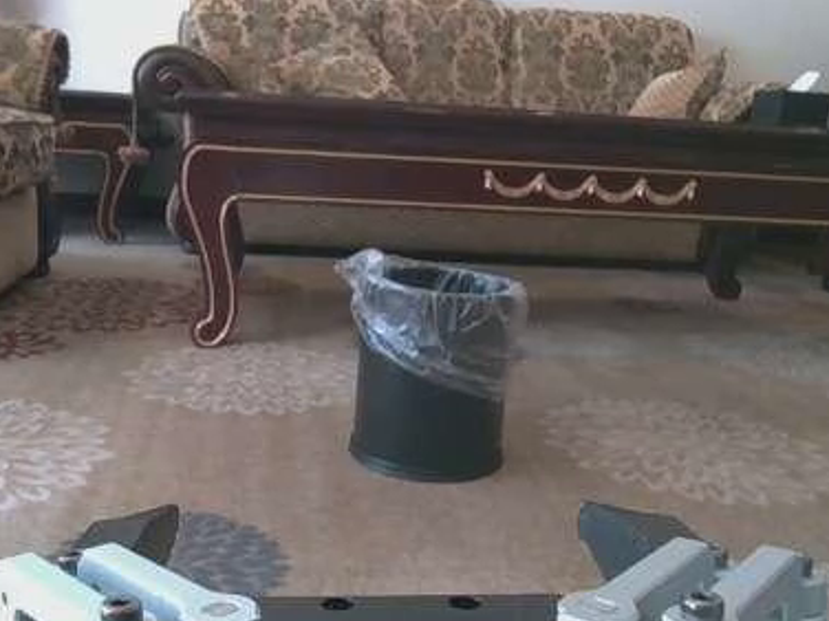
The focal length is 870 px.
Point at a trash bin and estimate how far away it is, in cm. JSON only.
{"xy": [437, 327], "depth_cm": 112.7}
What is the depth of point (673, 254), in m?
3.057
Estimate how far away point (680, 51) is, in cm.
350.3
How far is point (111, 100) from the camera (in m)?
2.815
